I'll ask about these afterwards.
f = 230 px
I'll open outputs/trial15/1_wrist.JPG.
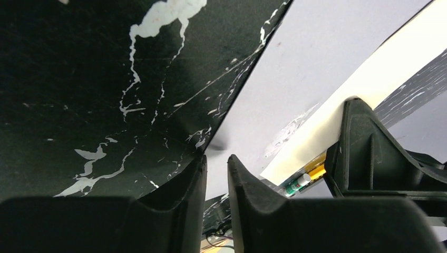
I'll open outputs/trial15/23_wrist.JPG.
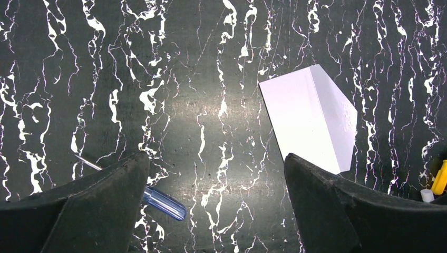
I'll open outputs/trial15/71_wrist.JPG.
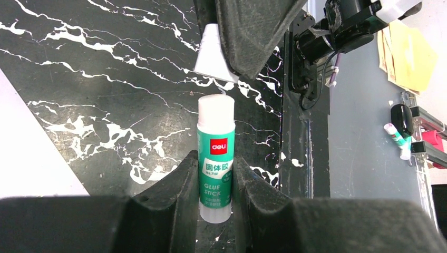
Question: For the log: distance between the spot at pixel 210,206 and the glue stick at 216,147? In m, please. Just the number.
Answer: 0.039

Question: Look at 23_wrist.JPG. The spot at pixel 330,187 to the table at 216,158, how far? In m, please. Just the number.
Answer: 0.315

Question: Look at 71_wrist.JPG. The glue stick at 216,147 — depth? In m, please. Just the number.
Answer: 0.113

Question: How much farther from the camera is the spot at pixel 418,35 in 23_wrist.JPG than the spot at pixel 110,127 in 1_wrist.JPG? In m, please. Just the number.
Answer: 0.414

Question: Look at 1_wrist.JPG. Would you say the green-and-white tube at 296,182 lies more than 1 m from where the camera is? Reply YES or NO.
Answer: NO

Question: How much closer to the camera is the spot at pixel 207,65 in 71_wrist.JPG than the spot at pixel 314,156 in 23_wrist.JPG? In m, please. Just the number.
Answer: 0.348

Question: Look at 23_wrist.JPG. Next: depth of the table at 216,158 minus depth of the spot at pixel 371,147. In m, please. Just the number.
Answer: -0.076

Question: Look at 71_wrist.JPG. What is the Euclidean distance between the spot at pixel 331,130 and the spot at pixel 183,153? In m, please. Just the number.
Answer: 0.318

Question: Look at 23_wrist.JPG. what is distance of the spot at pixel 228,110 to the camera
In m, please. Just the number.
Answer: 0.402

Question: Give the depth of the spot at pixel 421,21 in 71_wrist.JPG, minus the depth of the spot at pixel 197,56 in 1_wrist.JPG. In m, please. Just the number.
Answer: 1.981

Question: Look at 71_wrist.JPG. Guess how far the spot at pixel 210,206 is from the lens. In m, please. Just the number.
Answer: 0.129

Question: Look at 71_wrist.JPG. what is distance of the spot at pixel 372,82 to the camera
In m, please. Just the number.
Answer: 0.596

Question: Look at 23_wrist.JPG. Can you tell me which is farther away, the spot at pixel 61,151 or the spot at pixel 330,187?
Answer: spot at pixel 61,151

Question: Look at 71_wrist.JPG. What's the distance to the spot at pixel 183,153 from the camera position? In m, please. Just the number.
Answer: 0.282

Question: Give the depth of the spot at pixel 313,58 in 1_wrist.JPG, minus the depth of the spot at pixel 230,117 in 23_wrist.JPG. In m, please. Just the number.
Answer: -0.290

